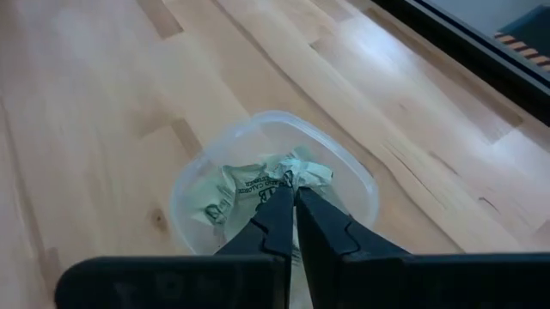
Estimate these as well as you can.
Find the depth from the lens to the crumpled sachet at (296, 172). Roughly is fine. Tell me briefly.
Roughly 0.14 m from the viewpoint.

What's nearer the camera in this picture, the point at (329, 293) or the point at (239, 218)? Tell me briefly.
Looks like the point at (329, 293).

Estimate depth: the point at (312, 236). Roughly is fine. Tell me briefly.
0.08 m, roughly.

